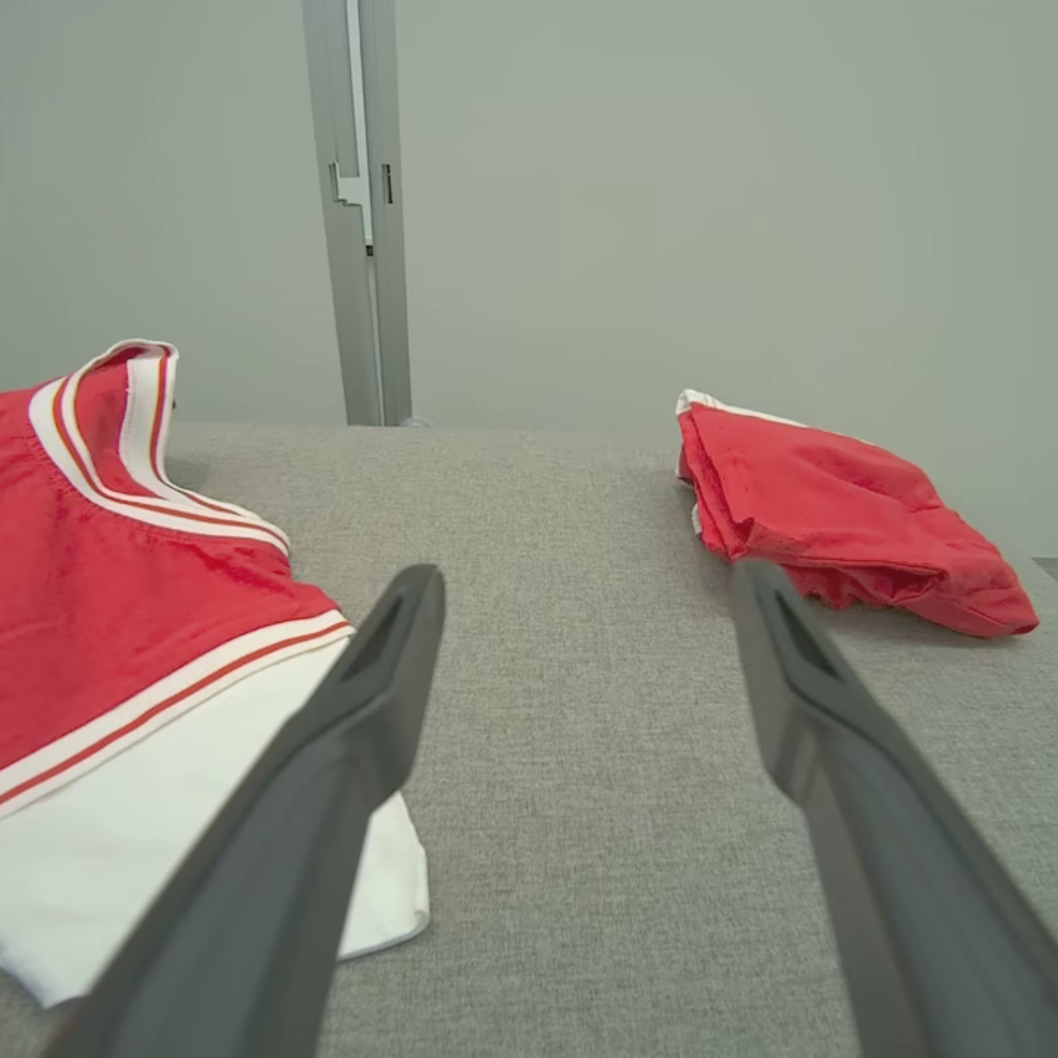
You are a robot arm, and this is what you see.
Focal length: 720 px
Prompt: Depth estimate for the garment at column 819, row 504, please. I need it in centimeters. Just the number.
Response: 32.6

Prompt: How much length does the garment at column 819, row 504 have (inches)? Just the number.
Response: 6.0

